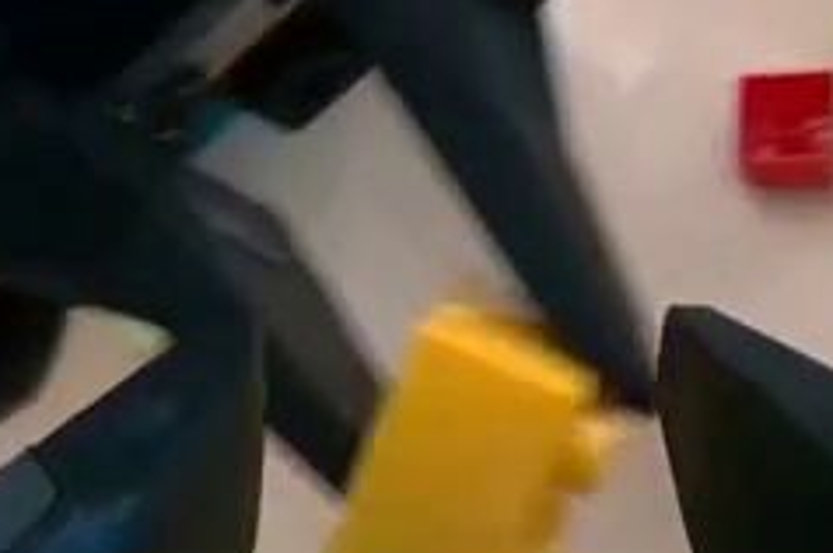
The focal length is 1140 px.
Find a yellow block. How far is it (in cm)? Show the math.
Location: (495, 435)
Edge pixels: (371, 430), (562, 518)
Apparent size = √((562 - 371)² + (518 - 430)²) = 210 px
Actual size ≈ 2.3 cm
Distance = focal length × actual size / apparent size = 1140 × 2.3 / 210 = 12.5 cm
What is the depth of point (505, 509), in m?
0.123
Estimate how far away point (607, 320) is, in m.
0.129
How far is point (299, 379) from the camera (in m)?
0.138
